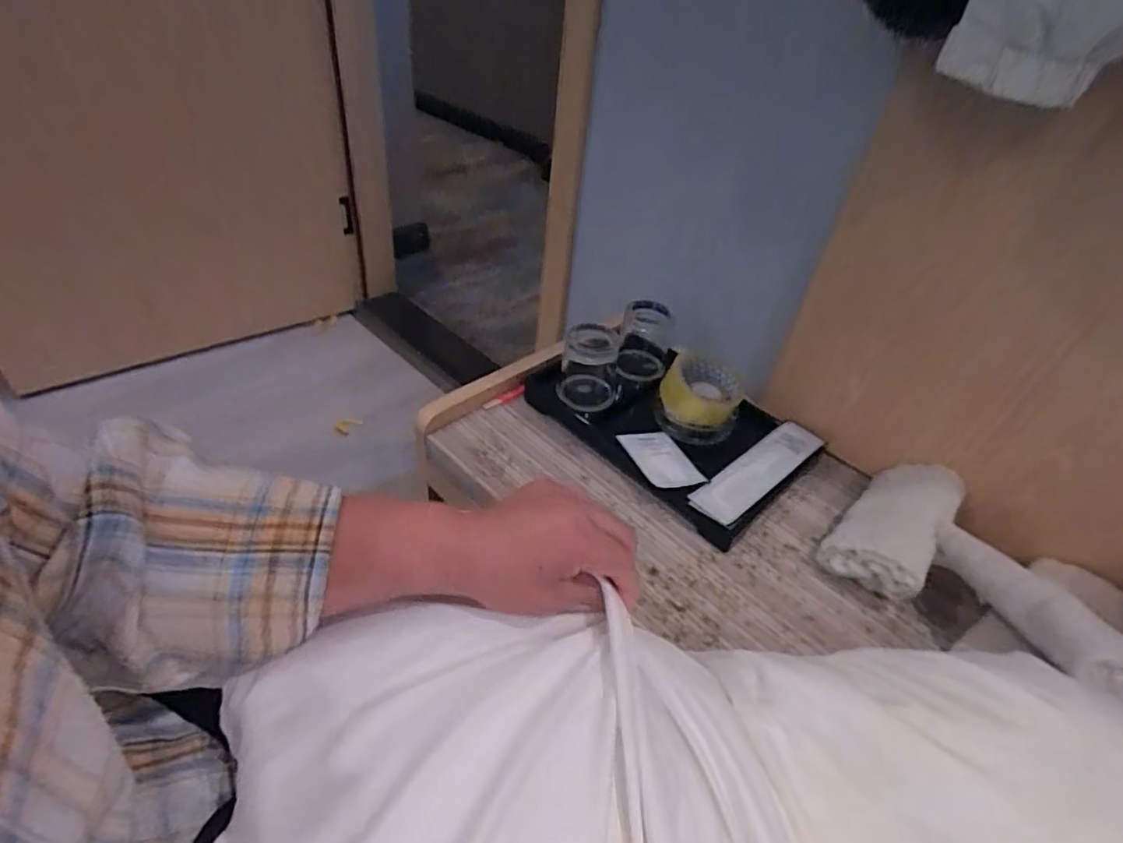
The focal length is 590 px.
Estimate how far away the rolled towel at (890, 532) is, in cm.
63.8
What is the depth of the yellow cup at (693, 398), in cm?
73.7
